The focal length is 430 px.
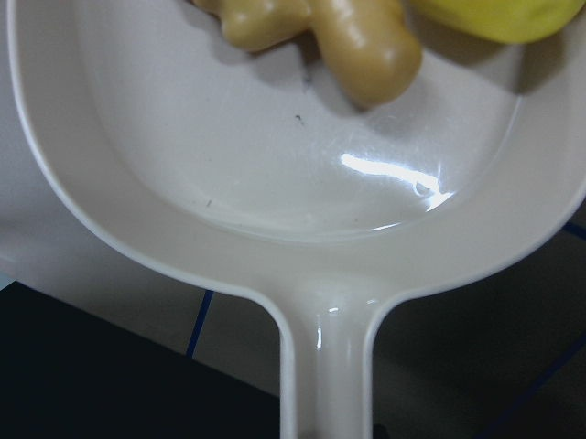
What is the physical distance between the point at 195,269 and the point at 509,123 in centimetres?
13.7

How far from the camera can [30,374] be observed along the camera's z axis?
0.530 m

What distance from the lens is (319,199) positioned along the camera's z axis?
0.176 m

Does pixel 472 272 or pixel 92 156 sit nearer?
pixel 472 272

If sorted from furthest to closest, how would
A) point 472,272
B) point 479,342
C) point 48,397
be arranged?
1. point 48,397
2. point 479,342
3. point 472,272

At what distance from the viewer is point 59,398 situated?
0.517 metres

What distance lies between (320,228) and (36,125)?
11.1 cm

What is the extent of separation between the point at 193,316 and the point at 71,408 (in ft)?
0.576

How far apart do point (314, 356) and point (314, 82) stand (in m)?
0.112

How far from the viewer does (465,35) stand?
17.4 centimetres

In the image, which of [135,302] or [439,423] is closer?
[439,423]

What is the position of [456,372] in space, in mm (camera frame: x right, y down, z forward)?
(185, 171, 483)

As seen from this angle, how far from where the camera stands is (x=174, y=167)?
0.579 feet

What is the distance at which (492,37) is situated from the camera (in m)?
0.159

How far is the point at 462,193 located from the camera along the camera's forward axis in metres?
0.173

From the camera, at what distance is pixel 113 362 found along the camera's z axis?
1.854 feet

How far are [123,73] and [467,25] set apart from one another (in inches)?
5.38

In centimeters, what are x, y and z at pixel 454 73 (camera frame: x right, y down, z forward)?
(6.7, -6.2, 17.8)

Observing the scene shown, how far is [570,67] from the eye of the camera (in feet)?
0.513

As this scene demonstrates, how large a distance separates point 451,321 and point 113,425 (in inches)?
16.25

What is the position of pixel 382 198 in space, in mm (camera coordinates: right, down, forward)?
(37, -10, 176)

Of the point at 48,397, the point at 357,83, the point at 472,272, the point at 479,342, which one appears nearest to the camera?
the point at 472,272

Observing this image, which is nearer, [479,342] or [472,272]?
[472,272]
